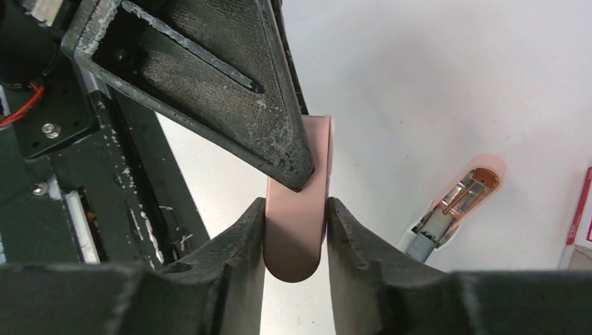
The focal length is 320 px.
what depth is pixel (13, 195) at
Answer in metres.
0.283 m.
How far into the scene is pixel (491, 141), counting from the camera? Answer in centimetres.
26.3 cm.
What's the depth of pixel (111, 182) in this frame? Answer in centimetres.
28.2 cm.
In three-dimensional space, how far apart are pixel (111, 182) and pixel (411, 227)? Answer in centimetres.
25.7 cm.
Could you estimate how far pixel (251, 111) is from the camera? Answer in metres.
0.109 m.
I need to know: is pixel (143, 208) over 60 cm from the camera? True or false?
False.
